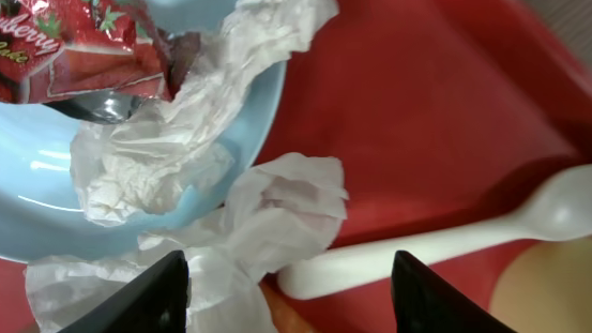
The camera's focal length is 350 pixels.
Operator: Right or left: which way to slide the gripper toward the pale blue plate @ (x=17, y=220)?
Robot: left
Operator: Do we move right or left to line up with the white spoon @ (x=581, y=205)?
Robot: right
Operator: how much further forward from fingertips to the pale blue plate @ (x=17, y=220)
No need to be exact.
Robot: 2 inches
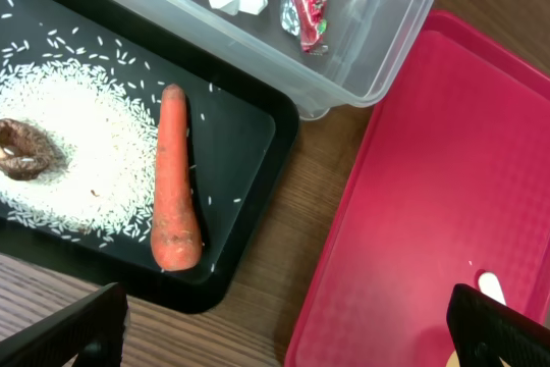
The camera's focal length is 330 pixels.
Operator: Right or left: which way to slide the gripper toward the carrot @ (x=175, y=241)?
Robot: left
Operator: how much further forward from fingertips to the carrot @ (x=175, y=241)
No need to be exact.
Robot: 5 inches
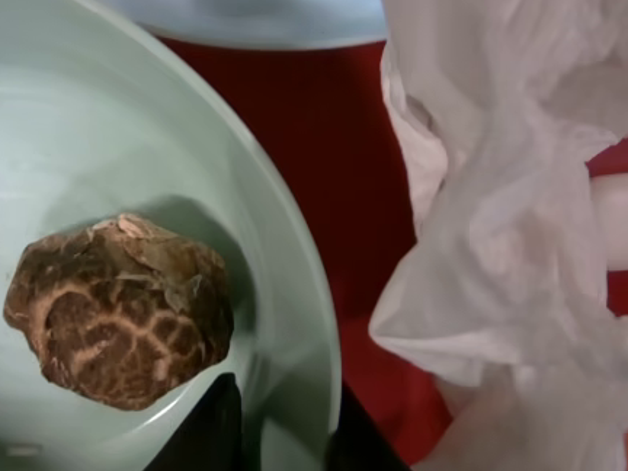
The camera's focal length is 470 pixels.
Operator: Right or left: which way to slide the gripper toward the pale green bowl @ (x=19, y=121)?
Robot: left
